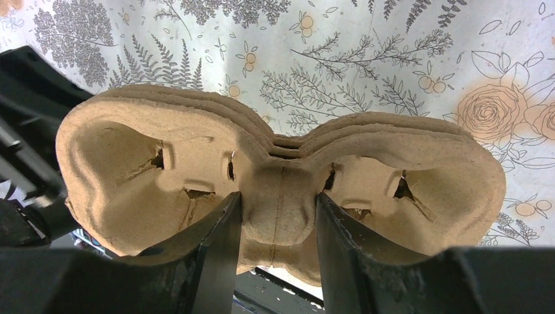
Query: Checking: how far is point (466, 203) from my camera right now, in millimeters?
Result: The depth is 125 millimeters.
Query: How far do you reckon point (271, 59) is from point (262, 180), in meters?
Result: roughly 0.161 meters
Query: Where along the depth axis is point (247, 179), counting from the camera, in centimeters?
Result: Estimated at 13.5 centimeters.
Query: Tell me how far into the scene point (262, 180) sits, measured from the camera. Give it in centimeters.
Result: About 12.9 centimeters.
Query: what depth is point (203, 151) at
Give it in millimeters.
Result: 157 millimeters from the camera.
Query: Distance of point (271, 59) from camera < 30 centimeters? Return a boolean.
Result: True
